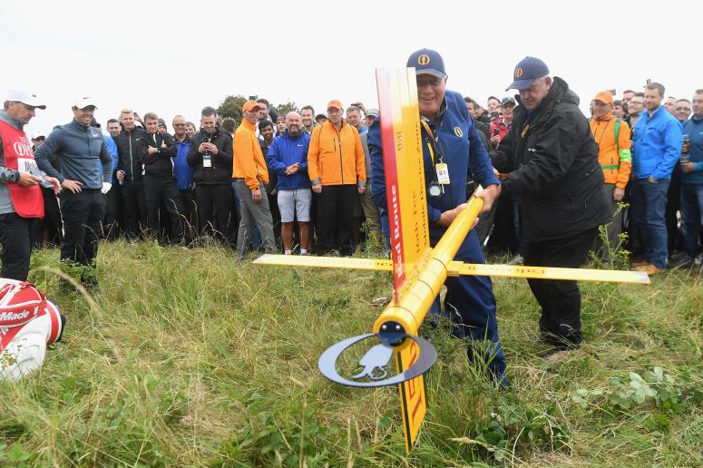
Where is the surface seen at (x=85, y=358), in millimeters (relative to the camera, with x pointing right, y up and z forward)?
(-1846, -864, 3591)

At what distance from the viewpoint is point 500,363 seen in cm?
317

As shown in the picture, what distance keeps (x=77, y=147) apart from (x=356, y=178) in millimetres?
3682

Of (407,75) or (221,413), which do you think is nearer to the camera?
(407,75)

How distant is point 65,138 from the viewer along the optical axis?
5.18 metres

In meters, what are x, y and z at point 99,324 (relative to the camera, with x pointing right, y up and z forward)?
(-2.11, -0.75, 4.31)

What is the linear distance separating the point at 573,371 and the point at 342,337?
158cm

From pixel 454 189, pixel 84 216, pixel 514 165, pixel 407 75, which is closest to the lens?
pixel 407 75

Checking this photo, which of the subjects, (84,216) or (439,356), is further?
(84,216)

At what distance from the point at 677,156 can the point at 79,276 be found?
266 inches

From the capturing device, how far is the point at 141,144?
8416mm

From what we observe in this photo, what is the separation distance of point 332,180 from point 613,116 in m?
3.75

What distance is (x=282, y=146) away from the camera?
7.61m

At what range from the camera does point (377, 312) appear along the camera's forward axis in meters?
4.44

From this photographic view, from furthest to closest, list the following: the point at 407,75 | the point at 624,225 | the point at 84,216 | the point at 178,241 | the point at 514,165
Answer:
the point at 178,241, the point at 624,225, the point at 84,216, the point at 514,165, the point at 407,75

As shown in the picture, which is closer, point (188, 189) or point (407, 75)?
point (407, 75)

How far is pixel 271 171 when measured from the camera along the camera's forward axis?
837cm

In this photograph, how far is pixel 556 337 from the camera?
3.79 m

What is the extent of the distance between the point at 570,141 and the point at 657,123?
3808 millimetres

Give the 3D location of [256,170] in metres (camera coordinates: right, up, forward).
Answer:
(-1.28, 0.85, 6.91)

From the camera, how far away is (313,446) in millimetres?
2439

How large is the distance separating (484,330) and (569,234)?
1.00m

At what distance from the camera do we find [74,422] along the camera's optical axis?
2.55 m
